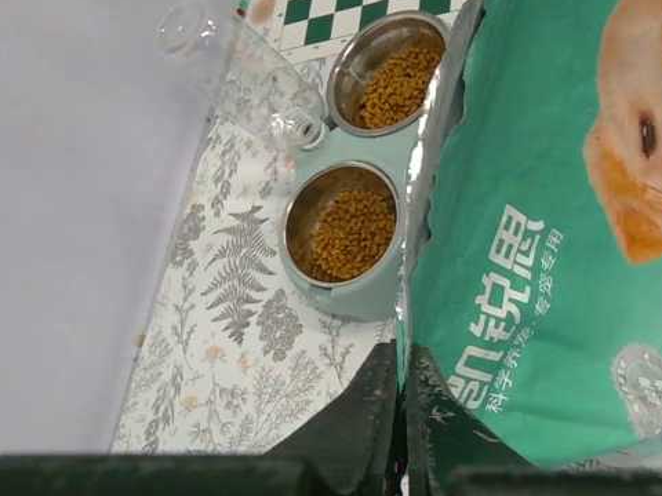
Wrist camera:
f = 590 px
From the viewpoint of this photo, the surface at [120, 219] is 703 millimetres away.
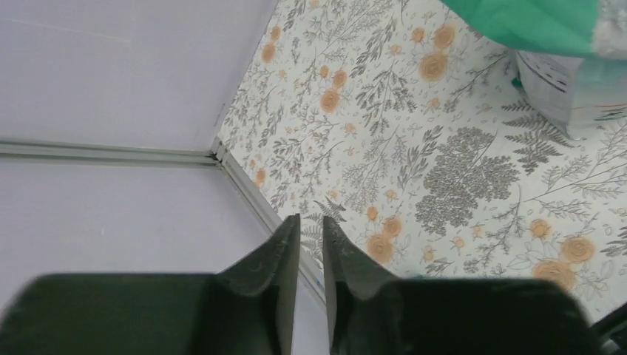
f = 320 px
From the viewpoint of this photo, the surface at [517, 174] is 383 millimetres away.
